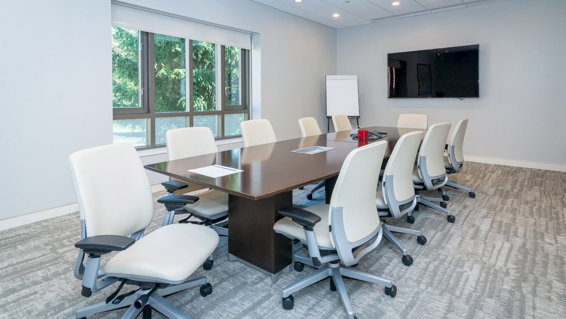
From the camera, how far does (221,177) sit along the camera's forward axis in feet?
7.43

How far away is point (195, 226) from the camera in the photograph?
2184 millimetres

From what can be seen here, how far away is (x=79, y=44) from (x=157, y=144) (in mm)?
1672

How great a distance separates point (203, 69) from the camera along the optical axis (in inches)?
227

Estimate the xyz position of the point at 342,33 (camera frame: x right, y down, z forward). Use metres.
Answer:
(1.35, -2.87, 8.32)

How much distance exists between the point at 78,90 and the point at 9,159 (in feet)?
3.22

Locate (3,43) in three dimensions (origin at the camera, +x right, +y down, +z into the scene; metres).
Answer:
(-2.59, -1.07, 3.38)

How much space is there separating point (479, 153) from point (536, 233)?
3.86 meters

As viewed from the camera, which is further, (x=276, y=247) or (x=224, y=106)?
(x=224, y=106)

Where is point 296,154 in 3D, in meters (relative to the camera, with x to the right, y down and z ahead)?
(0.12, -0.04, 3.13)

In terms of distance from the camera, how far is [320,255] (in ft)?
6.56

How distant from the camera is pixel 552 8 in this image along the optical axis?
593 centimetres

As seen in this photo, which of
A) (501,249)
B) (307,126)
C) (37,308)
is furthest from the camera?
(307,126)

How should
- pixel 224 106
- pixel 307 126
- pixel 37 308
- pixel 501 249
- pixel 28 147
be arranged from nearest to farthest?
pixel 37 308 < pixel 501 249 < pixel 28 147 < pixel 307 126 < pixel 224 106

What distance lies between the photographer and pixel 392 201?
104 inches

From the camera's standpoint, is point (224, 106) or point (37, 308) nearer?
point (37, 308)

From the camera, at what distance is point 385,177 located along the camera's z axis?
8.61 feet

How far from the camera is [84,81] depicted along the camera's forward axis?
13.2ft

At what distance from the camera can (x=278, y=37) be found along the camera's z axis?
6645 millimetres

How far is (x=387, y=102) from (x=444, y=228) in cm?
484

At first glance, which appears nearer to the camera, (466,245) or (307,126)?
(466,245)

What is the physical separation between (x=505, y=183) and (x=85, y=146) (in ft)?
18.4

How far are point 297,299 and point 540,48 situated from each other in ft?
20.7
